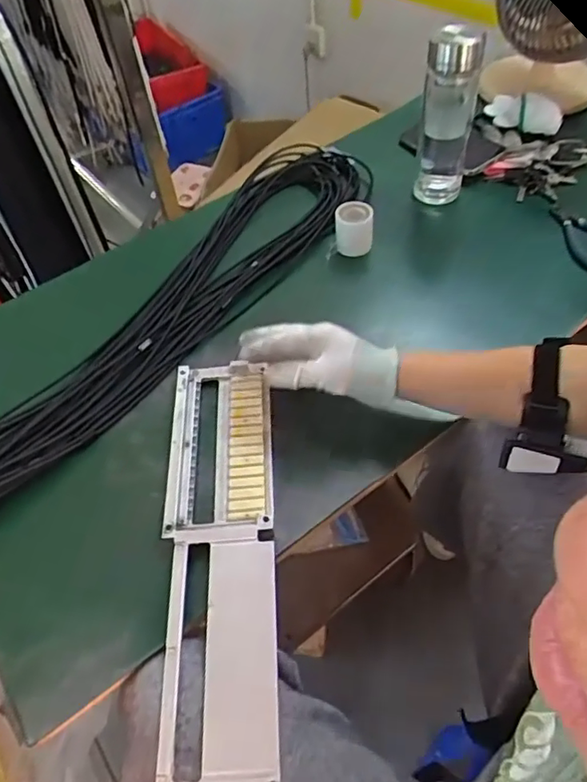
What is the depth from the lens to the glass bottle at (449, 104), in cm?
78.5
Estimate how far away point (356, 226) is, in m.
0.745
